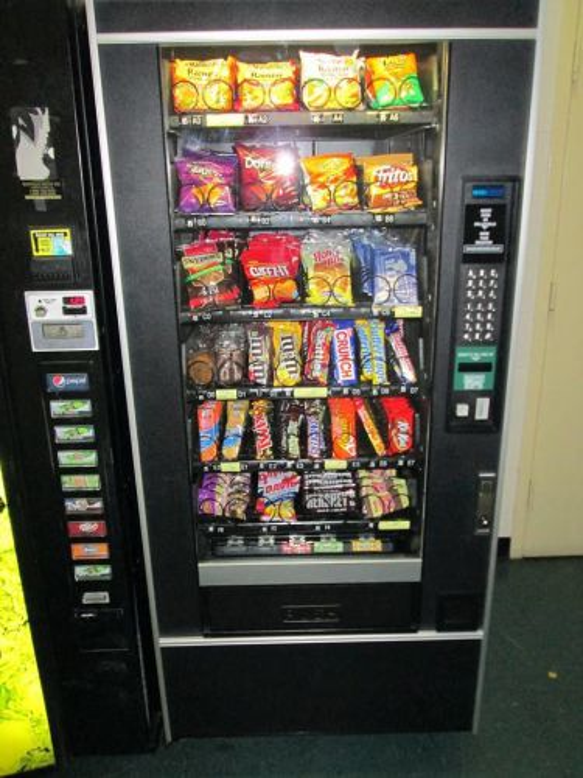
The range from the camera to the metal trim frame seen at 319,35 is 5.1 ft.
